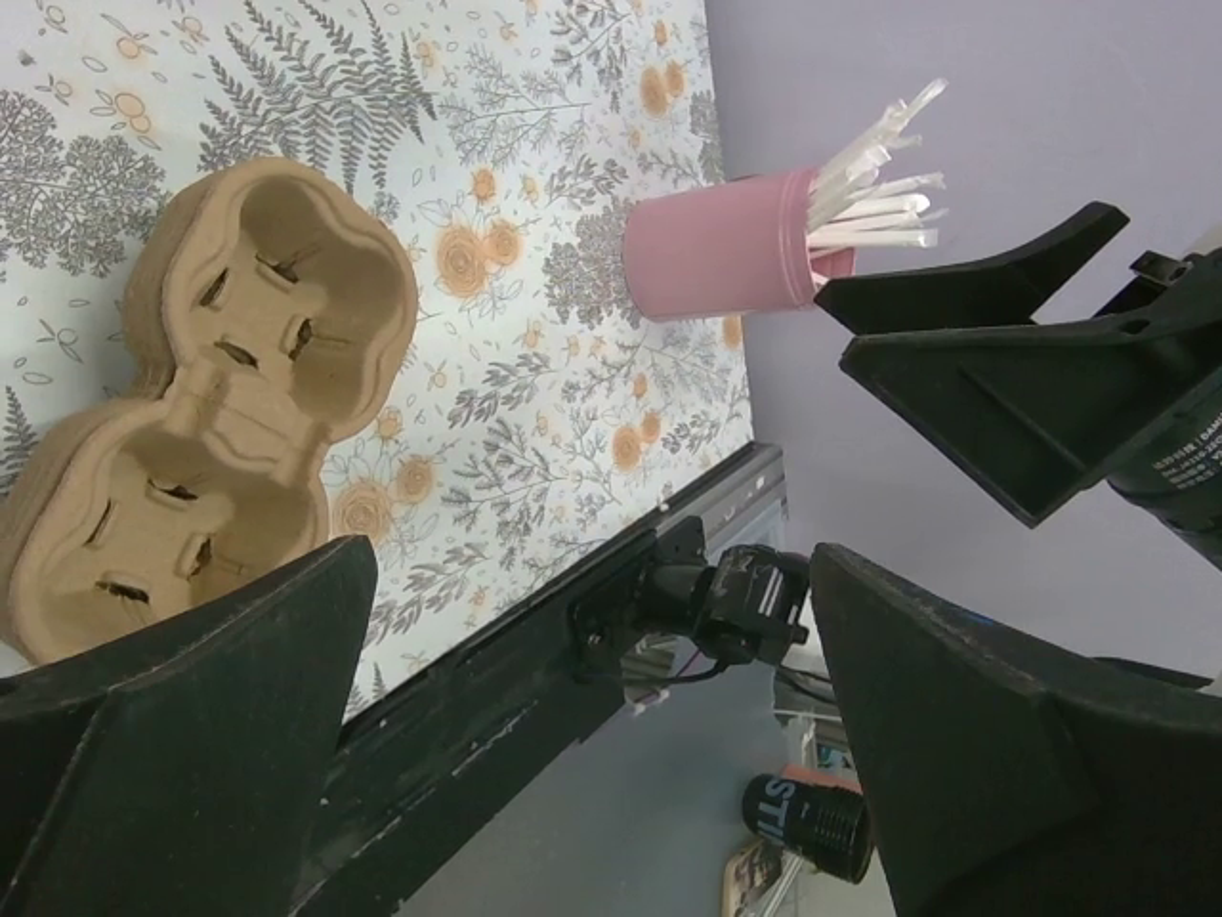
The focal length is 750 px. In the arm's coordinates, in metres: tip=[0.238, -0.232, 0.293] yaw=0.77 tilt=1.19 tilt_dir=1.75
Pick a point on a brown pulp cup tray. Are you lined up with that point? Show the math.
Brown pulp cup tray: at (270, 304)
Spot straight below the gripper: (98, 510)
Gap right in the image ≈ 0.069 m
Gap up in the image ≈ 0.091 m
Image right, in the arm's axes = (cos(yaw), sin(yaw)) = (cos(0.77), sin(0.77)) = (0.718, 0.696)
Image up, in the arm's axes = (-sin(yaw), cos(yaw)) = (-0.696, 0.718)
Move = gap right · image right + gap up · image up = 0.069 · (0.718, 0.696) + 0.091 · (-0.696, 0.718) = (-0.014, 0.113) m
Target = tip + move = (0.238, -0.232) + (-0.014, 0.113) = (0.224, -0.119) m
Length of the move = √((-0.014)² + 0.113²) = 0.114 m
Lined up (within 0.02 m)? 0.114 ≥ 0.02, so no
